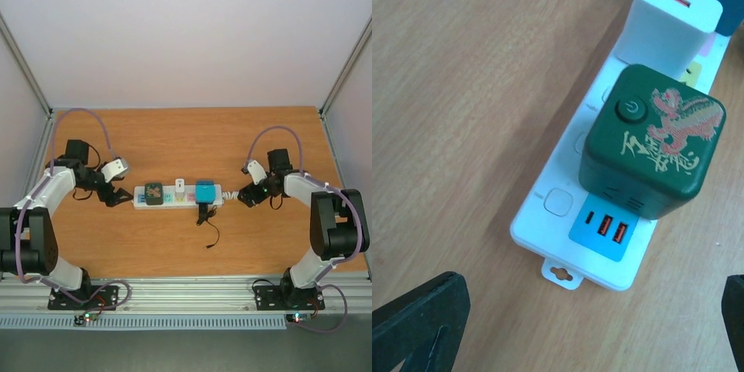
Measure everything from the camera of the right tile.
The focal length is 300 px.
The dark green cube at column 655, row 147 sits 6.9 centimeters from the gripper's fingertips.
